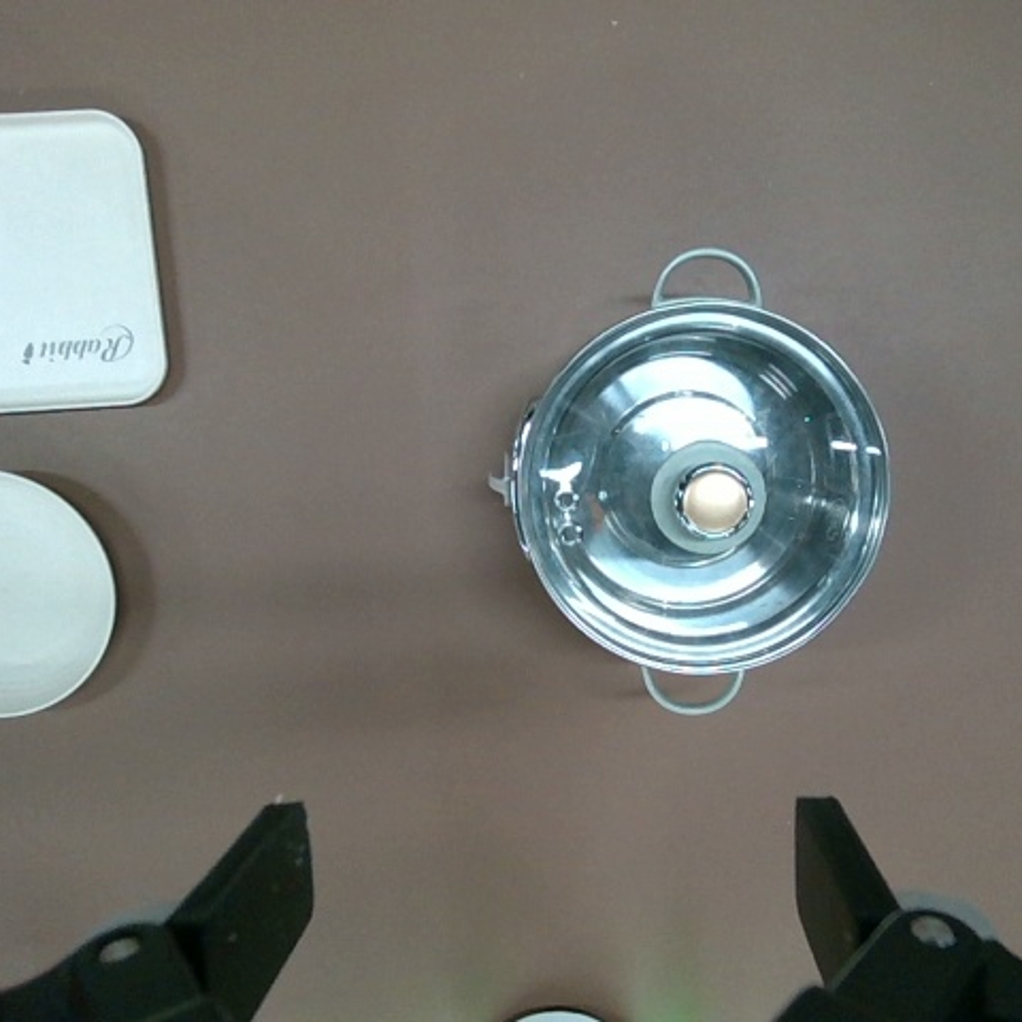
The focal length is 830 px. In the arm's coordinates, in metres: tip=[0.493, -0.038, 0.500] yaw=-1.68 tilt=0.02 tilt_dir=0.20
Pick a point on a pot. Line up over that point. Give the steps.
Pot: at (695, 484)
Where the gripper would land: (589, 540)
Offset right in the image ≈ 0.063 m
Offset up in the image ≈ 0.045 m
Image right, in the arm's axes = (cos(yaw), sin(yaw)) = (cos(-1.68), sin(-1.68)) = (-0.109, -0.994)
Image up, in the arm's axes = (-sin(yaw), cos(yaw)) = (0.994, -0.109)
Move = offset right × image right + offset up × image up = 0.063 × (-0.109, -0.994) + 0.045 × (0.994, -0.109) = (0.038, -0.068) m
Goal = tip + move = (0.493, -0.038) + (0.038, -0.068) = (0.531, -0.106) m
Distance to move = √(0.038² + (-0.068)²) = 0.078 m
Lined up already (within 0.02 m)? 0.078 ≥ 0.02, so no
